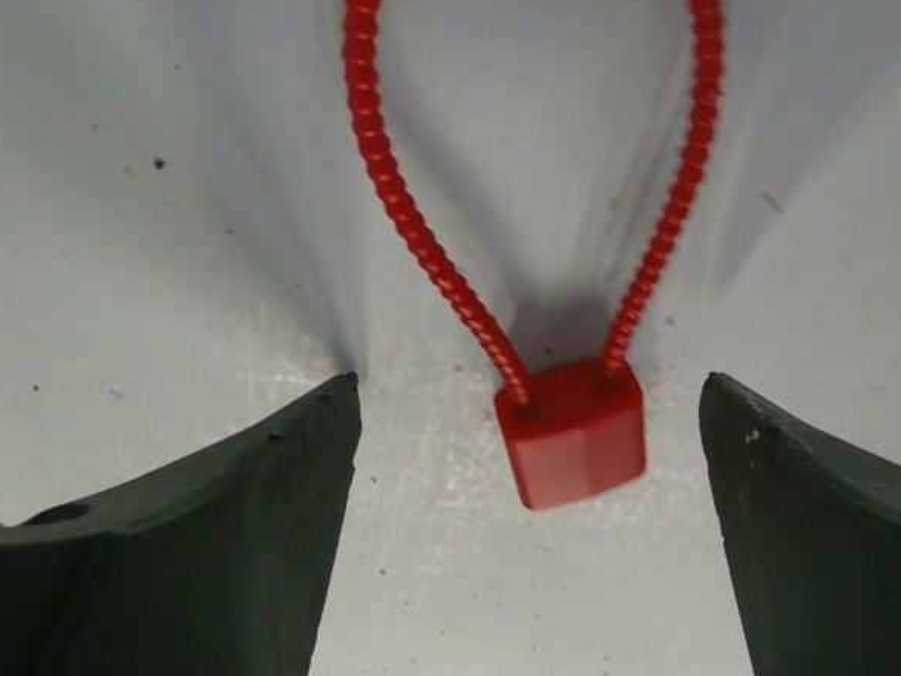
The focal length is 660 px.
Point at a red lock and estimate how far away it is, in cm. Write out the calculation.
Location: (572, 437)
Edge pixels: (508, 449), (642, 413)
Apparent size = sqrt((642 - 508)**2 + (449 - 413)**2) = 139 px
Actual size ~ 3.2 cm
Depth = focal length * actual size / apparent size = 660 * 3.2 / 139 = 15.2 cm
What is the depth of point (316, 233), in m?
0.126
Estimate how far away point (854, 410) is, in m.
0.195
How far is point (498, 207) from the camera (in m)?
0.130
